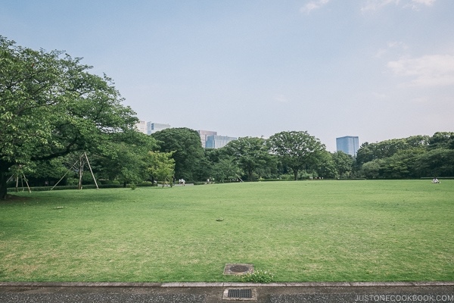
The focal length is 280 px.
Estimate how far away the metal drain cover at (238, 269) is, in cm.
496.9
